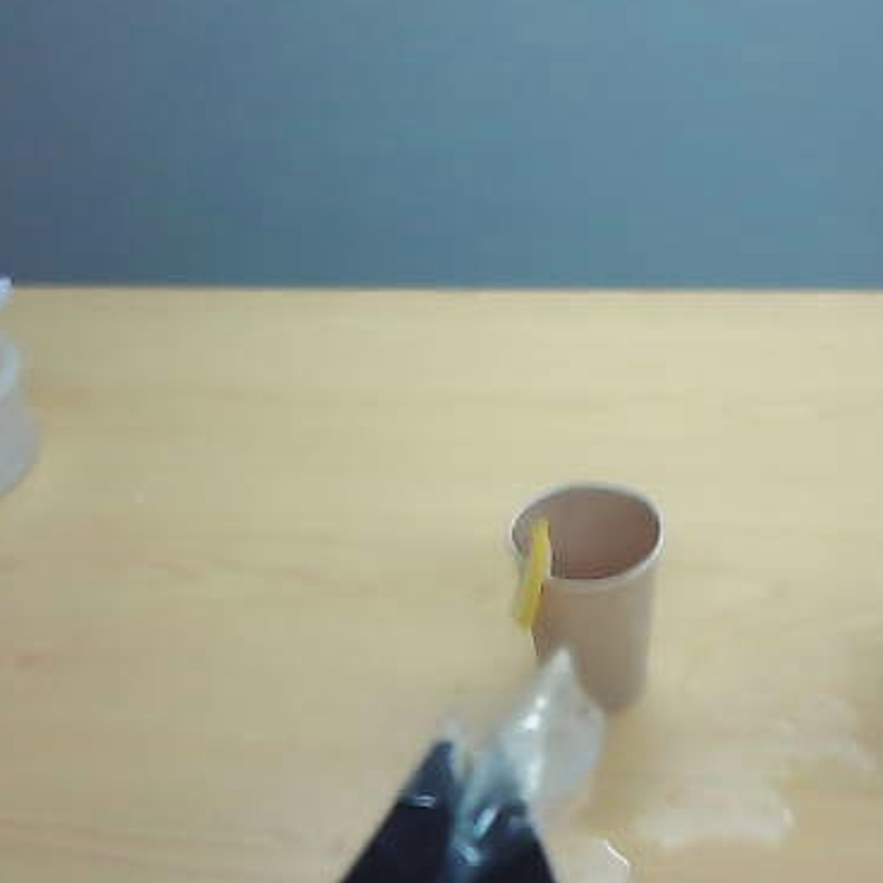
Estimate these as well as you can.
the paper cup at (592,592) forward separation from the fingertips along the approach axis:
299 mm
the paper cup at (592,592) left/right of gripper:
Right
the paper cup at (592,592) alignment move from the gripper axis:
16 mm to the right, 242 mm down
